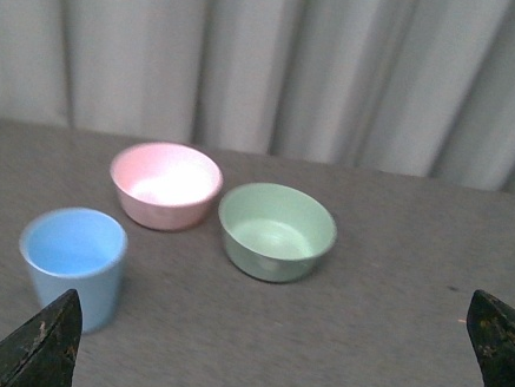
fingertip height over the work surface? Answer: 26.4 centimetres
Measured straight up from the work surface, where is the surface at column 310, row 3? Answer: 20.5 centimetres
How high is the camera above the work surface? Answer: 33.9 centimetres
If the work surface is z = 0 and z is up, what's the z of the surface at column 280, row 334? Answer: 0.0 centimetres
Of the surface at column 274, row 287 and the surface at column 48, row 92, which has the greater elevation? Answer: the surface at column 48, row 92
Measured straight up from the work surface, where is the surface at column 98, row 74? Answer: 8.4 centimetres
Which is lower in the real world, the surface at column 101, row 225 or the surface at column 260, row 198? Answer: the surface at column 260, row 198
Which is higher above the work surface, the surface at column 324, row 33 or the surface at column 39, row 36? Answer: the surface at column 324, row 33
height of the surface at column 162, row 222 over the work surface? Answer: 2.0 centimetres
